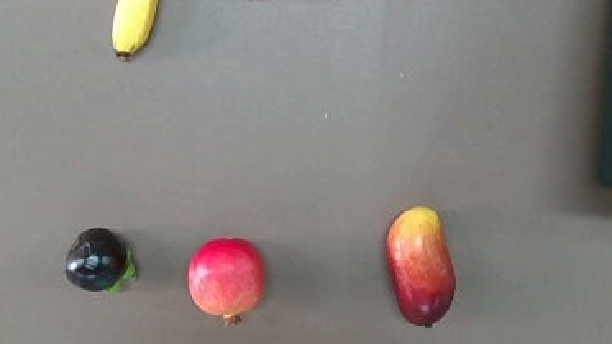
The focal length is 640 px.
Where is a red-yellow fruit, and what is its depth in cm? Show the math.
Position in the image: (417, 254)
Endpoints: (407, 212), (434, 322)
Apparent size = √((434 − 407)² + (322 − 212)²) = 113 px
True size ≈ 11.2 cm
Depth = focal length × true size ÷ apparent size = 640 × 11.2 ÷ 113 = 63.4 cm
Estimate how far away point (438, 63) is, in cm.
66.8
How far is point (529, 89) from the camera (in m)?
0.673
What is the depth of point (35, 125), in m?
0.662
